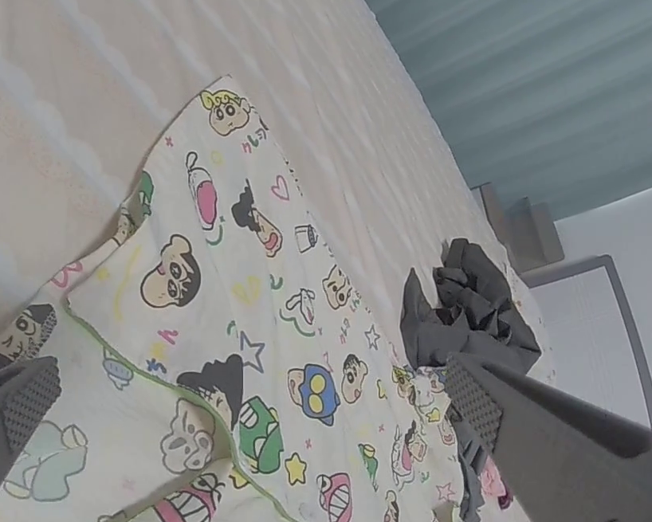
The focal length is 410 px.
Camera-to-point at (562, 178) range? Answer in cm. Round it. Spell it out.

one hundred eighty-two centimetres

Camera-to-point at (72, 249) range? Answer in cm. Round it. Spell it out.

eighteen centimetres

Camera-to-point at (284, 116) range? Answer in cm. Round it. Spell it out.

forty centimetres

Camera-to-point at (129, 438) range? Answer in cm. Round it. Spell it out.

eighteen centimetres

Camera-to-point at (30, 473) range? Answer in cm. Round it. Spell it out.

fourteen centimetres

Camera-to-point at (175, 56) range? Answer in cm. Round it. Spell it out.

twenty-eight centimetres

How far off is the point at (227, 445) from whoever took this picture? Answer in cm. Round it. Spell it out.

twenty-three centimetres

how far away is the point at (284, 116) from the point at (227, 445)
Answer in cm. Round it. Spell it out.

thirty-one centimetres

